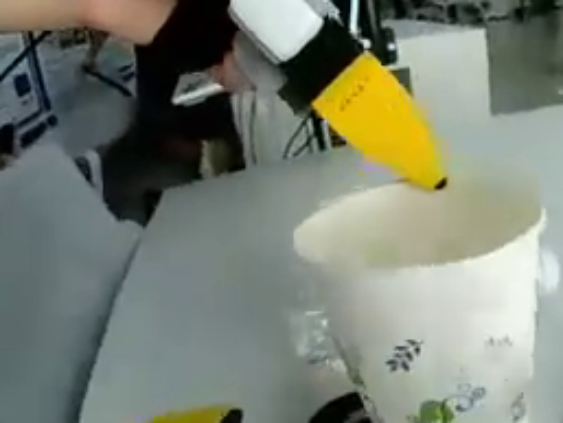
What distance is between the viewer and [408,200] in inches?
5.79

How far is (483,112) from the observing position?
6.562 feet

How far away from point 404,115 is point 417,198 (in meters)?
0.028

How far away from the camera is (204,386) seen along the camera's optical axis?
29.8cm

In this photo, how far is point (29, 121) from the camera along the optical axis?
2195 millimetres

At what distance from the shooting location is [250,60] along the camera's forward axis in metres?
0.188

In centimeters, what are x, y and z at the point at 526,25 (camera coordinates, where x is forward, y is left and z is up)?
(401.6, -242.1, 198.1)

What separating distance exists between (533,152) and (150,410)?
0.508m

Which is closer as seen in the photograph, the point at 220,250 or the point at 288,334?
the point at 288,334

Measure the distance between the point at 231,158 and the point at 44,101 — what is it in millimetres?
1156

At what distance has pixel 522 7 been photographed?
4.247 meters

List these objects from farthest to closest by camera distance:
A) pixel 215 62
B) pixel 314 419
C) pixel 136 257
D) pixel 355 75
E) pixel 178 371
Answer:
pixel 136 257
pixel 178 371
pixel 314 419
pixel 215 62
pixel 355 75

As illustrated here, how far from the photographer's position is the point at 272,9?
0.487 ft

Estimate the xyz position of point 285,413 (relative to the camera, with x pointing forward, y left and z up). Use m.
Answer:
(0.260, 0.003, -0.119)

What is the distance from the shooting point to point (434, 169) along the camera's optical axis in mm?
140

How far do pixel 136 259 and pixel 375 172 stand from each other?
30.4 cm

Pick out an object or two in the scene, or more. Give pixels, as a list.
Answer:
- white paper cup (430, 318)
